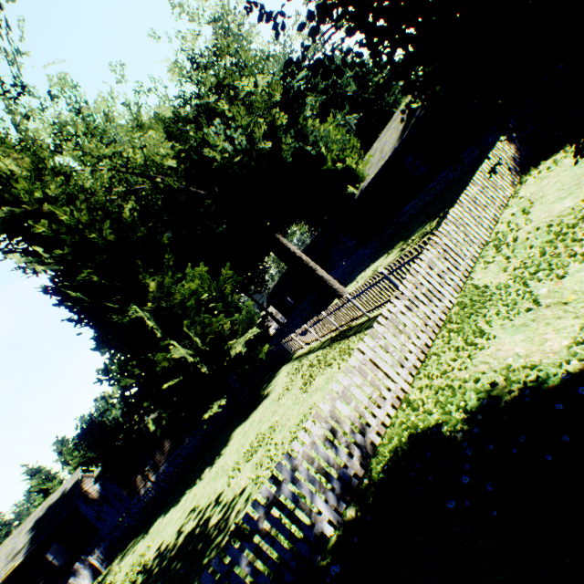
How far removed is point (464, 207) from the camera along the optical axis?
26.4 ft

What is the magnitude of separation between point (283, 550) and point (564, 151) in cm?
1163

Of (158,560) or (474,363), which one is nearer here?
(474,363)

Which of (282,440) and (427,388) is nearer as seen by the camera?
(427,388)

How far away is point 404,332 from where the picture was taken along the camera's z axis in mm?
6016

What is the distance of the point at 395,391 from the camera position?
549cm

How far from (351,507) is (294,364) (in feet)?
42.6

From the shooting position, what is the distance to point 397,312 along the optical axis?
613 cm

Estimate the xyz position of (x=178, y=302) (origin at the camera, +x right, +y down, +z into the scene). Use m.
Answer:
(-6.38, 0.59, 16.39)

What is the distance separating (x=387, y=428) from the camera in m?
5.25

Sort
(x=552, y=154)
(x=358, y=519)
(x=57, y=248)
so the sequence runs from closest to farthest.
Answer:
(x=358, y=519) < (x=552, y=154) < (x=57, y=248)

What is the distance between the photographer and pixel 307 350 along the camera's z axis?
58.4 feet

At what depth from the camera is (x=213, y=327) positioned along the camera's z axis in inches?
613

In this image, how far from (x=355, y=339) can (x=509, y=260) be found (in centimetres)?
597

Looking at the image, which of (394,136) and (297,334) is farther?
(394,136)

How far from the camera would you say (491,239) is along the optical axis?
7773 millimetres

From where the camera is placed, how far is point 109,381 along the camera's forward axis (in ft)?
61.3

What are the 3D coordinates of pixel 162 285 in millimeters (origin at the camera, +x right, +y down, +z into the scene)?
(-7275, -386, 16453)

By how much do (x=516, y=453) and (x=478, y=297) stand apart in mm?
3535

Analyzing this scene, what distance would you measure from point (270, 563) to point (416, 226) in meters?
19.0

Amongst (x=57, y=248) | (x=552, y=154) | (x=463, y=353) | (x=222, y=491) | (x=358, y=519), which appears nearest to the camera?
(x=358, y=519)

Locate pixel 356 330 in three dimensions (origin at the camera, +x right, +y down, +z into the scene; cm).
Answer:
(265, 160, 1205)

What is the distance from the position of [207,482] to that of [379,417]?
11768 millimetres
